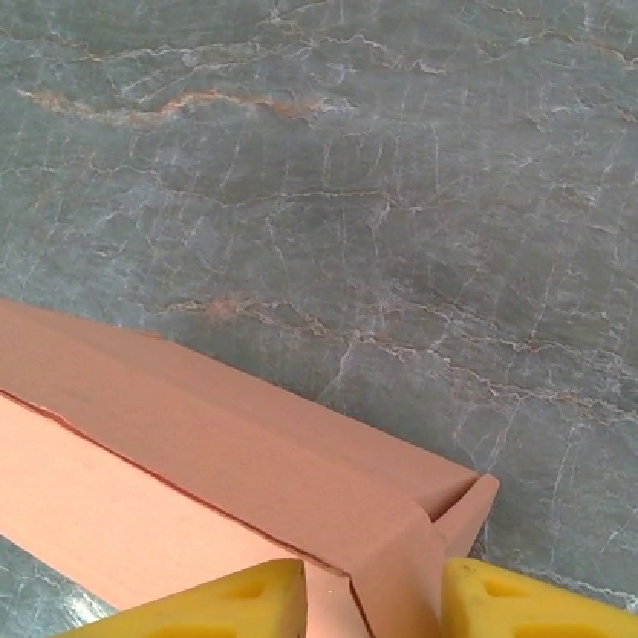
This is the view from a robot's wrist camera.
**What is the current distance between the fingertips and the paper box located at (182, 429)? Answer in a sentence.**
The gap between the jaw tips and the paper box located at (182, 429) is about 0.047 metres.

